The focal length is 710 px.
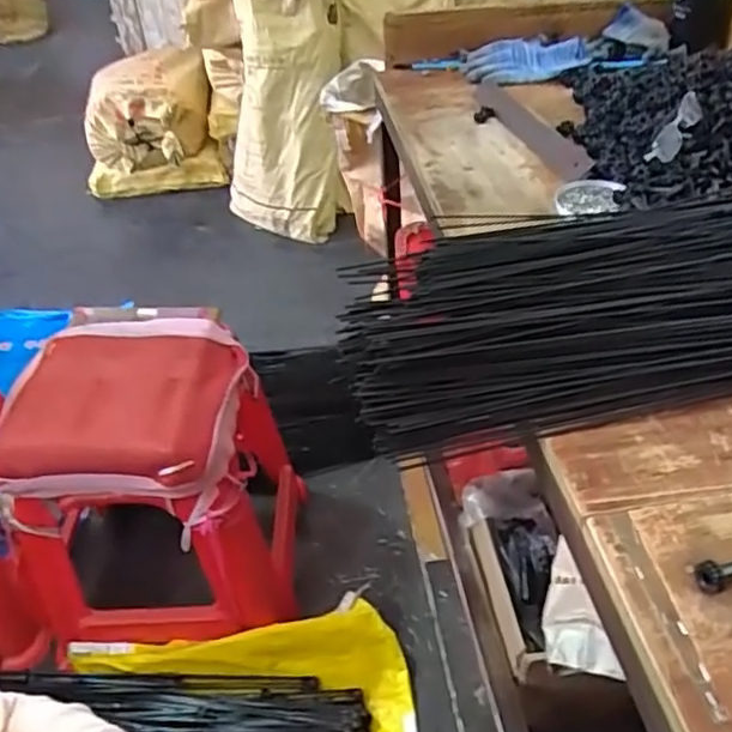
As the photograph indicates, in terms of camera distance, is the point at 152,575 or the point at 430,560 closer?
the point at 430,560

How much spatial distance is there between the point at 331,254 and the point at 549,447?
5.151 ft

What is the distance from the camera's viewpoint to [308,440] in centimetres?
143.0

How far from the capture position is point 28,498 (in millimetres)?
951

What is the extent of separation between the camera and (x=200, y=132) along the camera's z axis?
230.2 cm

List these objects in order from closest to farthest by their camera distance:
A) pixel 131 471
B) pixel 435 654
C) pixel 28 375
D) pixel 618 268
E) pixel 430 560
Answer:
1. pixel 618 268
2. pixel 131 471
3. pixel 28 375
4. pixel 435 654
5. pixel 430 560

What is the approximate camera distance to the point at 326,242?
206.3 cm

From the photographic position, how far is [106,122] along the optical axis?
218.6 cm

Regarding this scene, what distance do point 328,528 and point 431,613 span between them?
0.822ft

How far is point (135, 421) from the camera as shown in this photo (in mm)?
921

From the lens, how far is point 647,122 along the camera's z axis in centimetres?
84.2

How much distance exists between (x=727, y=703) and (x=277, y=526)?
98.9 centimetres

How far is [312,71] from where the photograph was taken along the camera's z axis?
1771 mm

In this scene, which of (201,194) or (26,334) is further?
(201,194)

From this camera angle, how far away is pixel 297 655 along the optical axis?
110.8 cm

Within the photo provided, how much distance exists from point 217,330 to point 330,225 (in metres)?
1.115

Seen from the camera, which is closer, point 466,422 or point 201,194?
point 466,422

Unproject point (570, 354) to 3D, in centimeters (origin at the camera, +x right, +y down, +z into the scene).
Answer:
(15.6, -0.9, 53.7)

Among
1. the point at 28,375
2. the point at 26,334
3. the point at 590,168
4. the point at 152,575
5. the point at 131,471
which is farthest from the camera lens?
the point at 26,334

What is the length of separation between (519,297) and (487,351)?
0.060 metres

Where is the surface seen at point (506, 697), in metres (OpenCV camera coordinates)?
(0.192, 0.453, 0.983)

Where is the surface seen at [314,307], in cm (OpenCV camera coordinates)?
(-13.9, -16.0, 193.3)

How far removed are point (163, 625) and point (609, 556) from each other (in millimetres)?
830
